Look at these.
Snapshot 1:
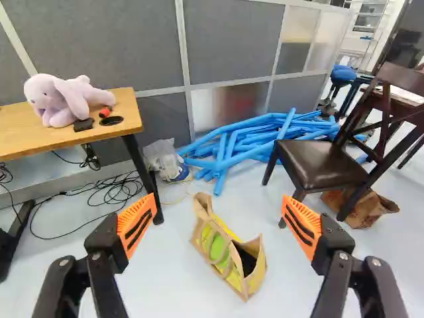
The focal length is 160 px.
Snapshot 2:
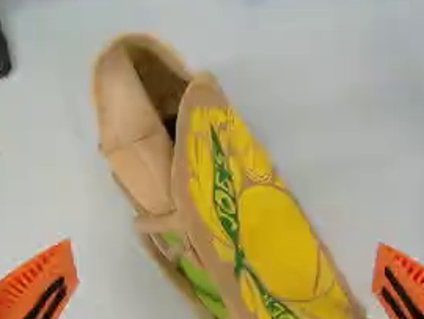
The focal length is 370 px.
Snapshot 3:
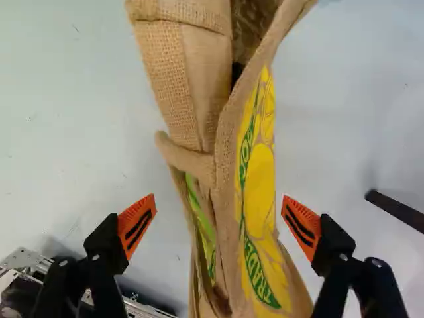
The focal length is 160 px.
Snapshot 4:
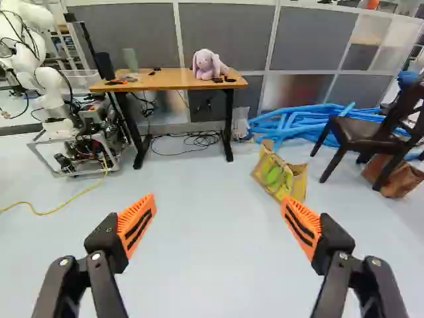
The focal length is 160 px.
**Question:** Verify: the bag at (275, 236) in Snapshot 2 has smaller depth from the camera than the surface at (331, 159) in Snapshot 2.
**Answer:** Yes.

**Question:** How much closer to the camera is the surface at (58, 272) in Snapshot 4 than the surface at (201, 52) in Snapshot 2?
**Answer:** 20.8 inches.

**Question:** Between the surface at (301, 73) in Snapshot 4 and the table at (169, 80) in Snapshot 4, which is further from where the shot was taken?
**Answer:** The surface at (301, 73) in Snapshot 4.

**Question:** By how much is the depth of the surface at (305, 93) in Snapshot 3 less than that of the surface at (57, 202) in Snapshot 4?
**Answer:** 31.6 inches.

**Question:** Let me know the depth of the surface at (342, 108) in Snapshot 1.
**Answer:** 75.9 inches.

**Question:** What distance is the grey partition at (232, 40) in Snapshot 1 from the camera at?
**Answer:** 44.5 inches.

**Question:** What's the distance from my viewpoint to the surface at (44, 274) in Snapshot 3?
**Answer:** 14.9 inches.

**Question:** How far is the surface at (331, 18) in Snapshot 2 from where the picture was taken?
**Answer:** 24.6 inches.

